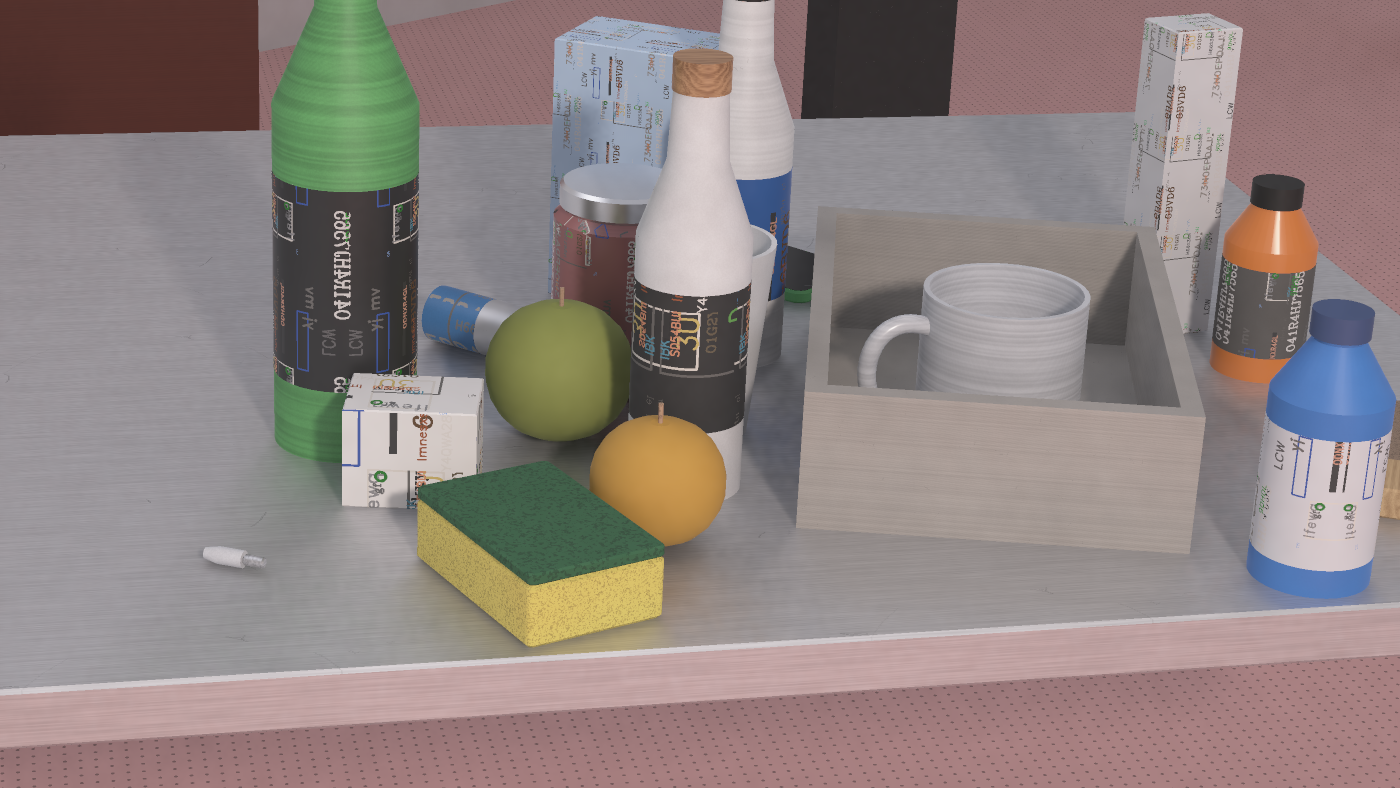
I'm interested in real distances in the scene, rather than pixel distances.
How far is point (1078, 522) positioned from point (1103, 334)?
0.953 ft

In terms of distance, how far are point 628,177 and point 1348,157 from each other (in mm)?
2828

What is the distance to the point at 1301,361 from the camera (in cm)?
140.9

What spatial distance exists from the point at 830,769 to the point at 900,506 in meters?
1.050

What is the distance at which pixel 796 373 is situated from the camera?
168.0cm

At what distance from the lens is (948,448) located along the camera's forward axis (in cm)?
145.8

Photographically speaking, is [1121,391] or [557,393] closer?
[557,393]

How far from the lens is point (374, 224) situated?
1.485 m

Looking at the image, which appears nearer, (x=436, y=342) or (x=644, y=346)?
(x=644, y=346)

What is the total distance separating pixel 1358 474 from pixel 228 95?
5.754ft

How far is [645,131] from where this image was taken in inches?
67.89

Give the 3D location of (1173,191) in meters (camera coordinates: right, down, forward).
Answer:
(0.282, -0.121, 1.727)

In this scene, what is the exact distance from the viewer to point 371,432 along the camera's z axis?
1.463 meters

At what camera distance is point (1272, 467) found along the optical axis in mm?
1422

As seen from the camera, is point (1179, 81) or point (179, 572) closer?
point (179, 572)

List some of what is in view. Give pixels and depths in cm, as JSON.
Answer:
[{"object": "plug", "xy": [233, 557], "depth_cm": 140.2}, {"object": "box", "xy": [408, 436], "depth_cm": 146.4}]

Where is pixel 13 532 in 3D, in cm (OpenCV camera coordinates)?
(-33.9, 6.8, 143.2)

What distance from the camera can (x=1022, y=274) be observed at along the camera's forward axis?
1.586 metres
